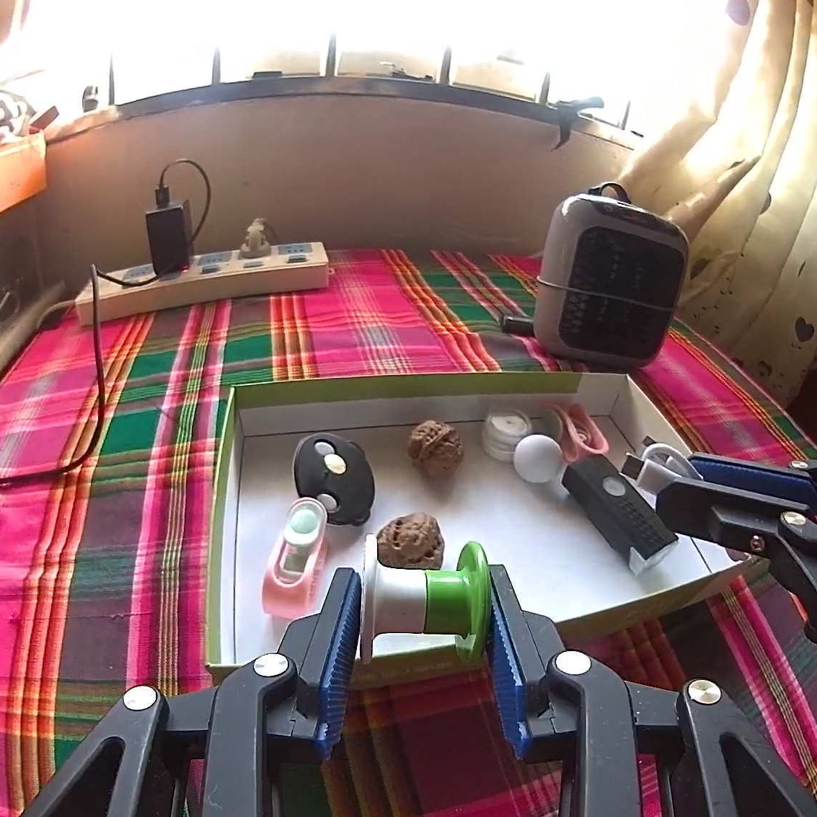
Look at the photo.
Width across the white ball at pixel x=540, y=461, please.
About 2.6 centimetres
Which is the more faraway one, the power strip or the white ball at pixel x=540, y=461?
The power strip
